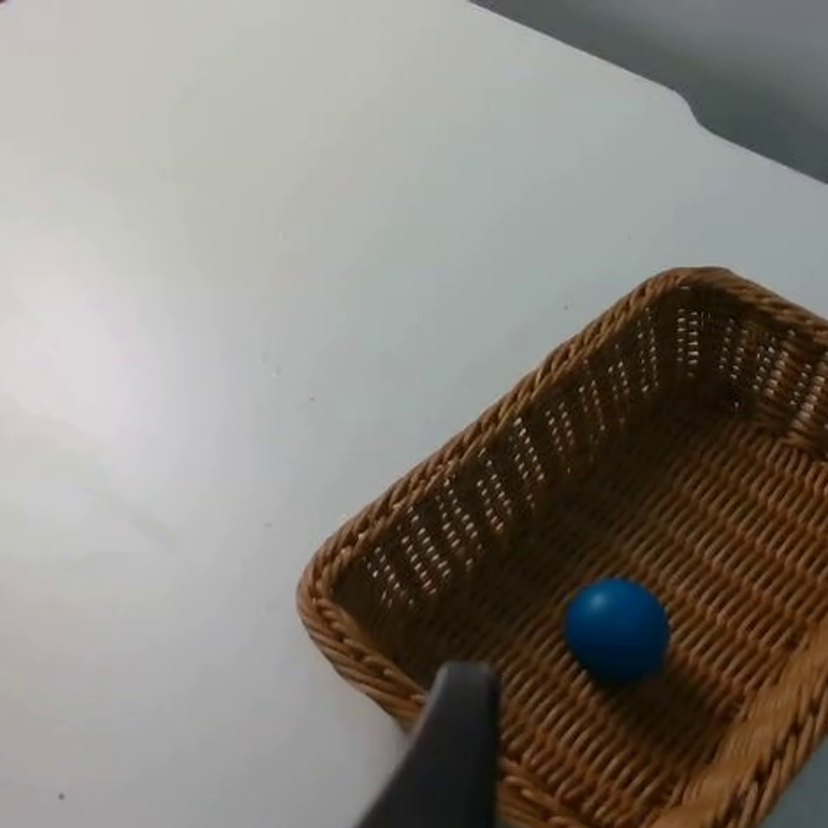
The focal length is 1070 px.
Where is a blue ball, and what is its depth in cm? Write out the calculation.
Pixel: (614, 628)
Edge pixels: (565, 631), (668, 631)
Apparent size = 668 - 565 = 103 px
Physical size: about 4.3 cm
Depth = focal length * physical size / apparent size = 1070 * 4.3 / 103 = 44.7 cm
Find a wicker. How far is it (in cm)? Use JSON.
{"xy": [719, 449], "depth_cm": 54.5}
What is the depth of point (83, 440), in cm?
53.5
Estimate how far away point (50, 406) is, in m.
0.547
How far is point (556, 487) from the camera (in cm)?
52.2
